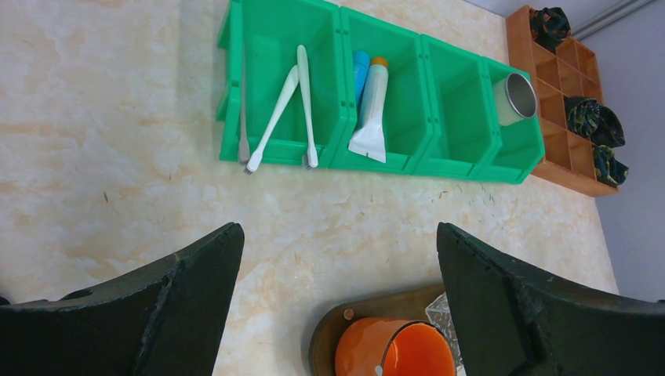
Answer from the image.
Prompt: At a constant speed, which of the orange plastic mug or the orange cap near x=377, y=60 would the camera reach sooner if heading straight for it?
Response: the orange plastic mug

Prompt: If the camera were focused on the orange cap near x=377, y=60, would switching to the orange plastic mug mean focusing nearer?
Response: yes

